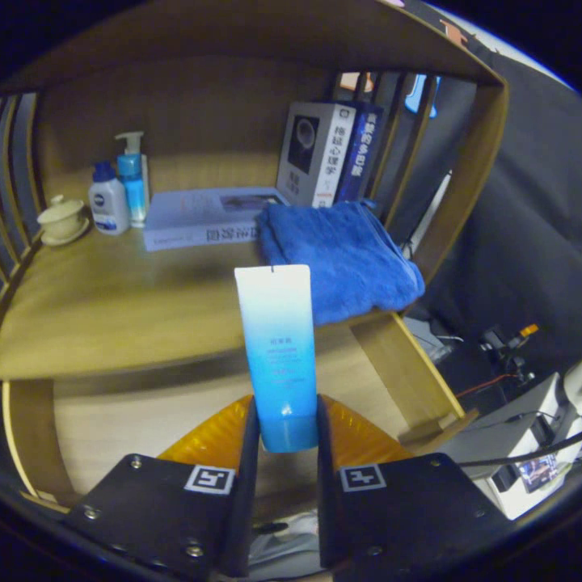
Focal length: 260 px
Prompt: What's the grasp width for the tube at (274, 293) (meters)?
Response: 0.033 m

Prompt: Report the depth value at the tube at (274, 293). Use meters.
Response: 0.121 m

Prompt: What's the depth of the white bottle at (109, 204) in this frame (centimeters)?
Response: 28.7 cm

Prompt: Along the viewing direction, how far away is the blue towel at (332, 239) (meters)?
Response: 0.295 m

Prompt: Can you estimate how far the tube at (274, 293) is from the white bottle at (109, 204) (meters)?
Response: 0.337 m

